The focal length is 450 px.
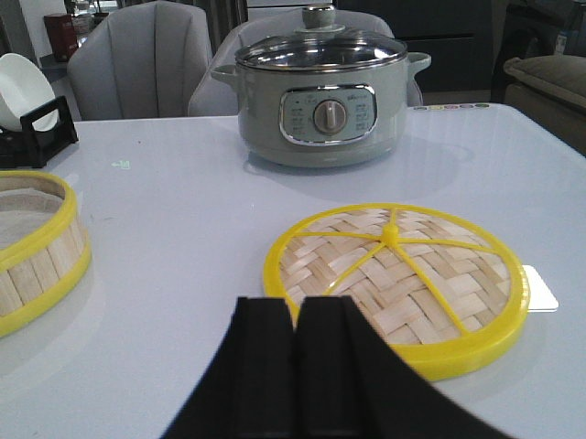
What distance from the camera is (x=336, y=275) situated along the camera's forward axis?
359 mm

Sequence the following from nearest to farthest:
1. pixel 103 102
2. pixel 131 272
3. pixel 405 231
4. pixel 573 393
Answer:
1. pixel 573 393
2. pixel 405 231
3. pixel 131 272
4. pixel 103 102

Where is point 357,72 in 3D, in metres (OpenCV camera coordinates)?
(0.081, -0.163, 0.540)

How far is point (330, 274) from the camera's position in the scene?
1.184 ft

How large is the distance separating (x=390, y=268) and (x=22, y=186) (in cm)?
40.1

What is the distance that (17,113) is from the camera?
65.6cm

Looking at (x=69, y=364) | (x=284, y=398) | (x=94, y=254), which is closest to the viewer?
(x=284, y=398)

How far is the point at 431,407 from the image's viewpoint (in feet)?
0.232

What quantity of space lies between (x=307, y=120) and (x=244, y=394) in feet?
1.621

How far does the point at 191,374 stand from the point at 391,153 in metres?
0.455

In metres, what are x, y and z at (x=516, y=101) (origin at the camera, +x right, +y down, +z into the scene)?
(0.769, -0.363, 1.542)

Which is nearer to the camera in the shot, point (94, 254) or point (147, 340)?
point (147, 340)

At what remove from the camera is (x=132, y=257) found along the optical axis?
0.456 m

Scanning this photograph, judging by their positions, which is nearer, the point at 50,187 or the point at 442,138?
the point at 50,187

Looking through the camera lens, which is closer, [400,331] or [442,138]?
[400,331]

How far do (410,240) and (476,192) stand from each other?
205mm

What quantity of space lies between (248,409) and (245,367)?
0.47 inches

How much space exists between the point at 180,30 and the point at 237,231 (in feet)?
3.745

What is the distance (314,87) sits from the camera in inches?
21.25

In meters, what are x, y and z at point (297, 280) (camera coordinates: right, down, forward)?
(0.006, 0.059, 0.370)

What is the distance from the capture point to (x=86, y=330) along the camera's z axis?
0.366m

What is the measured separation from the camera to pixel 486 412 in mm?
282

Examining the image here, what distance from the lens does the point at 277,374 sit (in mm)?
85
